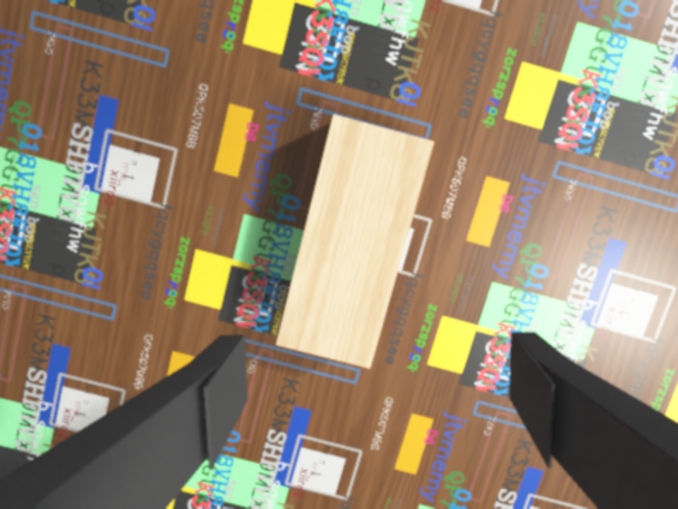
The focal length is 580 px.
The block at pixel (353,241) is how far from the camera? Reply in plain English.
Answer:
The depth is 301 mm.
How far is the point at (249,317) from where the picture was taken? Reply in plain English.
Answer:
363 mm from the camera.
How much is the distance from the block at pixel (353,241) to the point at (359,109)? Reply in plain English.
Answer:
The distance is about 85 mm.
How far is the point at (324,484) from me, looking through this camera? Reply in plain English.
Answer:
The point at (324,484) sits about 382 mm away.
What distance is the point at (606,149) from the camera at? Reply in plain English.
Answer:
Maybe 336 mm.
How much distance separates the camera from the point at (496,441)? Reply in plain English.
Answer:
About 372 mm from the camera.
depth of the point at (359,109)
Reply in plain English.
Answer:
337 mm or so.
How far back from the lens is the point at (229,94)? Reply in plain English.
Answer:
Its depth is about 339 mm.
